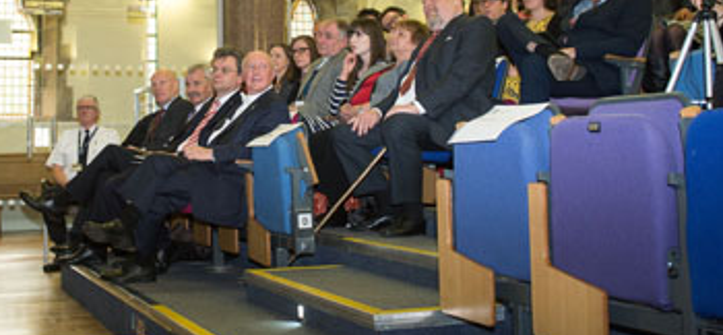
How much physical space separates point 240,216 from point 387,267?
4.20 feet

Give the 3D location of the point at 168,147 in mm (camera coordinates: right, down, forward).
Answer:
(-1219, -124, 5911)

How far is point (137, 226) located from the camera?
4.81m

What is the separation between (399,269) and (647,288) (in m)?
1.59

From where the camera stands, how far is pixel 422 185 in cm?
430

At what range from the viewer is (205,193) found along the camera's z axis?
4720 mm

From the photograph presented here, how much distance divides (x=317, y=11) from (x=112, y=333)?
1025 cm

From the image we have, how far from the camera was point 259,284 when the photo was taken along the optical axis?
379cm

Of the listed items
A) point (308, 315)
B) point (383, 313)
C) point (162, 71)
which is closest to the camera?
point (383, 313)

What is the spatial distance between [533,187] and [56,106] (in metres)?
6.35

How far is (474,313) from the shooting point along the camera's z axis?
2733 mm

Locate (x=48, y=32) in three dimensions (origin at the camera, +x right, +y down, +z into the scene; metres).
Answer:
(-2.52, -1.09, 7.50)

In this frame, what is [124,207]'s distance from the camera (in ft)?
15.7

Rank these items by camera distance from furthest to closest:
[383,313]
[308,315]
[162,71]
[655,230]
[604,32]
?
[162,71]
[604,32]
[308,315]
[383,313]
[655,230]

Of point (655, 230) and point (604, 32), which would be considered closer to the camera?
point (655, 230)

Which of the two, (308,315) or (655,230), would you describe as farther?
(308,315)

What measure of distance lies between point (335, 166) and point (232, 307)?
1.10 meters

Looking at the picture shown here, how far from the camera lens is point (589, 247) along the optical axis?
2269mm

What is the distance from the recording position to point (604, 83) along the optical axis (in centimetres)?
435

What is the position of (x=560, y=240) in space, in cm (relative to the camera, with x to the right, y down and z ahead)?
(50, 18, 238)

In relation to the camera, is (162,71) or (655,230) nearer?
(655,230)

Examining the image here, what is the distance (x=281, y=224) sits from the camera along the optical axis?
4.28 meters

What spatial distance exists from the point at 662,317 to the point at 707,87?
0.70 m
